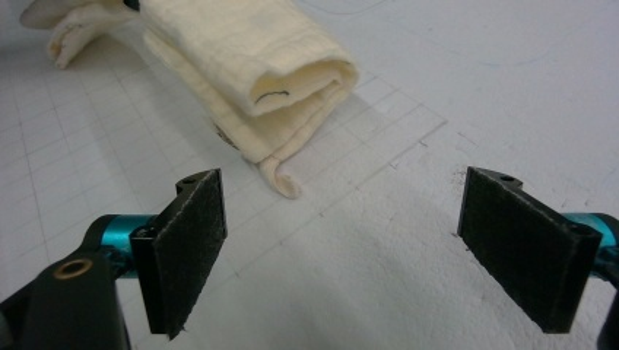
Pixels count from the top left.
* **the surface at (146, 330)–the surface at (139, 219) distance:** 7.1 cm
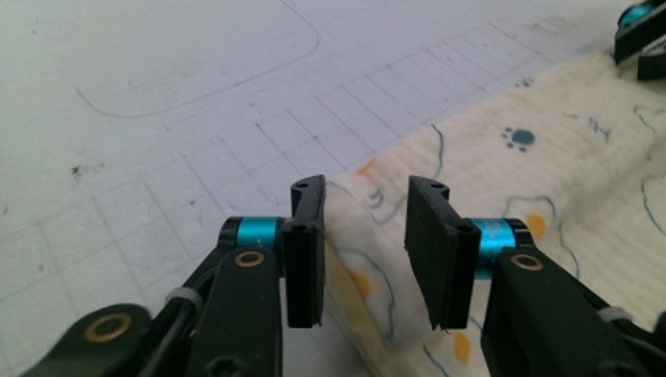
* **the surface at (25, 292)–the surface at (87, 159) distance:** 5.9 cm
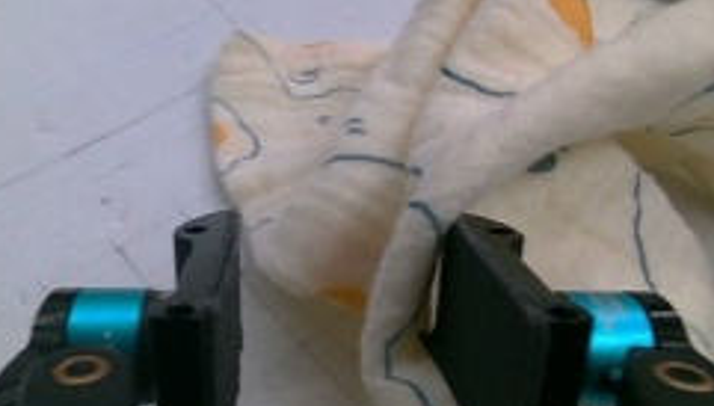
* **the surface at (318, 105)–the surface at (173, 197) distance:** 5.6 cm
